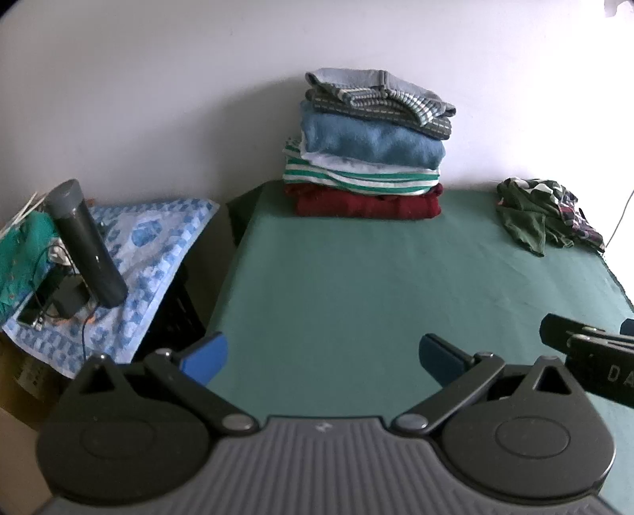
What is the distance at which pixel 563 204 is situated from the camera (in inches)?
19.60

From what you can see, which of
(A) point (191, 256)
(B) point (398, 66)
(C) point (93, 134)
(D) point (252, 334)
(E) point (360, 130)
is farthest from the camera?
(A) point (191, 256)

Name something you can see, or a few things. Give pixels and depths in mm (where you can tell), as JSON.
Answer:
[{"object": "green cloth", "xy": [19, 254]}, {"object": "green-covered table", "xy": [357, 285], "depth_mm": 411}, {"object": "blue-and-white patterned cloth", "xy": [130, 258], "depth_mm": 472}, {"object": "dark grey bottle", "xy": [84, 246], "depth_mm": 319}]

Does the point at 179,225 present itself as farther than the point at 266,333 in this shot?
Yes

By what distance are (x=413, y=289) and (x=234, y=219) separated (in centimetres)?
48.0

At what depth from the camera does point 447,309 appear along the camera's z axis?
1.224 feet

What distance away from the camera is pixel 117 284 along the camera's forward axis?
387mm

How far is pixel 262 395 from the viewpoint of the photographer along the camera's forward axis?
287 mm

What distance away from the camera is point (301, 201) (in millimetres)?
517

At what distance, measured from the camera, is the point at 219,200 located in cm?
68.6

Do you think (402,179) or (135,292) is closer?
(135,292)

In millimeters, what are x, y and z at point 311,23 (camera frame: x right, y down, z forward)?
(-15, -435, 423)

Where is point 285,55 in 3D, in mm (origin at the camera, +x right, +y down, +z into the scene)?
(-62, -386, 470)

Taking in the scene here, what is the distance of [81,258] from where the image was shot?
1.063 feet

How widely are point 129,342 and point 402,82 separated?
1.991 feet

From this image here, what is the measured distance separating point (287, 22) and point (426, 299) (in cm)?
54.1

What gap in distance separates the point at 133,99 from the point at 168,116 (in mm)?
107

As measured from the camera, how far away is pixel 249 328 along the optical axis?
1.162ft
